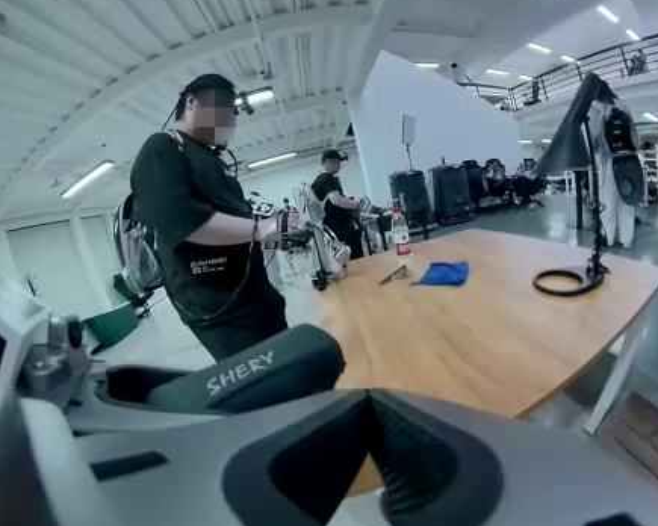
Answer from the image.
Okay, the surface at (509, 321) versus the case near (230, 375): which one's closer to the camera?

The case near (230, 375).

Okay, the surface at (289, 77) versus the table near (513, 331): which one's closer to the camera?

The table near (513, 331).

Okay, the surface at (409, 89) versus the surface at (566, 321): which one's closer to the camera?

The surface at (566, 321).

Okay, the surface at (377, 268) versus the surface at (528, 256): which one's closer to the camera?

The surface at (528, 256).

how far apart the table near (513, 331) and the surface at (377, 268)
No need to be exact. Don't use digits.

Six hundred twenty-eight millimetres.

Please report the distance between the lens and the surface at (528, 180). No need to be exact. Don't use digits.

Three thousand five hundred twelve millimetres.

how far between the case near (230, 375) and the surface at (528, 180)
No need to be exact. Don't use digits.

Five thousand six hundred thirteen millimetres.

